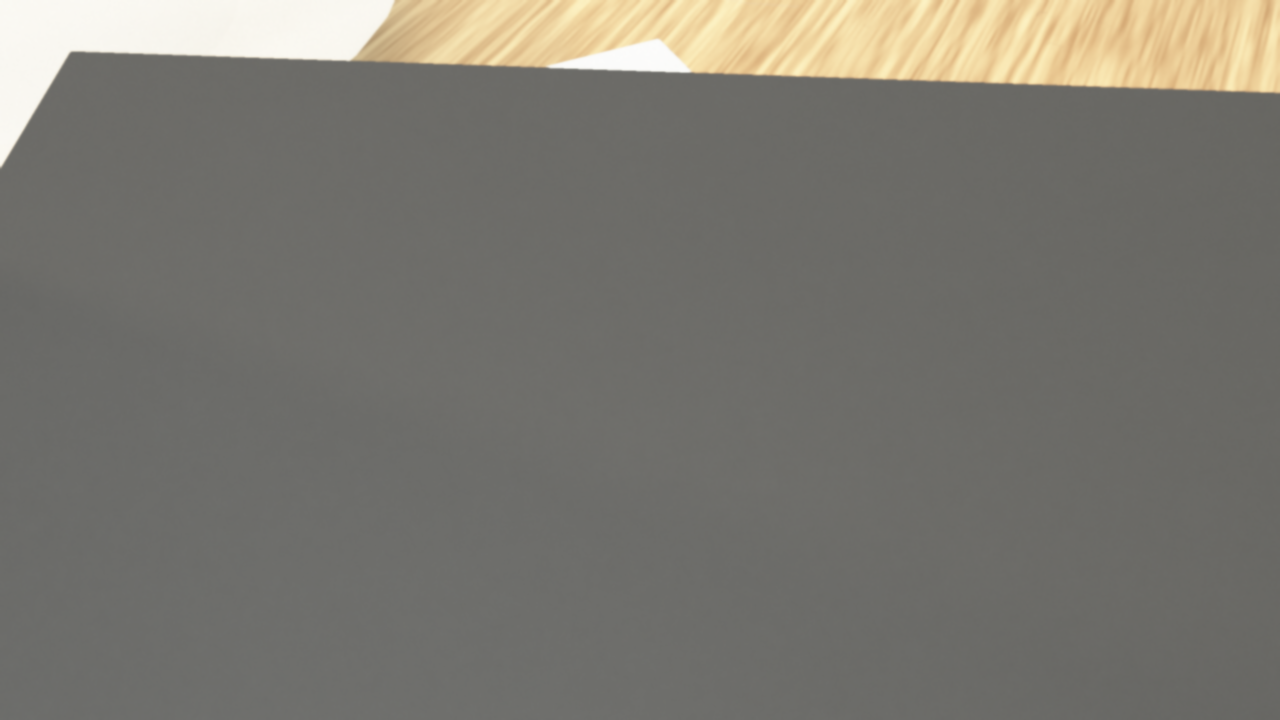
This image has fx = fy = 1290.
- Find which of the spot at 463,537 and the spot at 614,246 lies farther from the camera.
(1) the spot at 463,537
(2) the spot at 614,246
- (2) the spot at 614,246
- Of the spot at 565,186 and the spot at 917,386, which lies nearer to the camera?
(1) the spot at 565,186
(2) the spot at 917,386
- (2) the spot at 917,386
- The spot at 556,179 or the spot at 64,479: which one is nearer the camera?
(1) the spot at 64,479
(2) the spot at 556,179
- (1) the spot at 64,479
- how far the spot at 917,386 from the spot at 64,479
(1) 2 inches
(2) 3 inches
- (2) 3 inches
